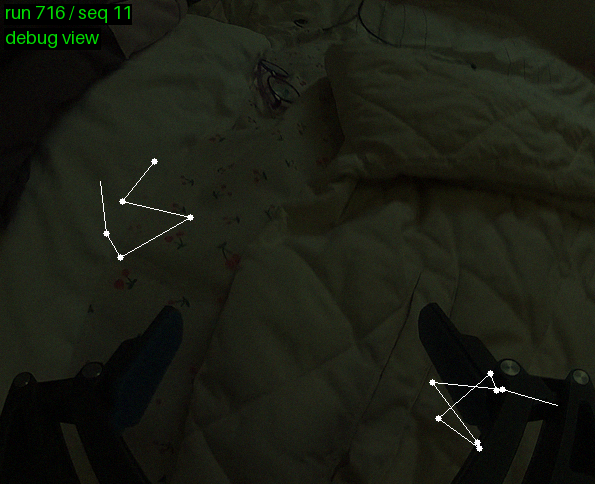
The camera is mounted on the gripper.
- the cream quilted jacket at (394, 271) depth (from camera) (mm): 181
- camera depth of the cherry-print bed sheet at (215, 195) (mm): 217
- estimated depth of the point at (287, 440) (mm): 114
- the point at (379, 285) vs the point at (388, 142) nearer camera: point at (379, 285)
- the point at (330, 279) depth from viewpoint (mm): 160
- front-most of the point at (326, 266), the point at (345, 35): point at (326, 266)
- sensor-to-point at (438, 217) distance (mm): 203
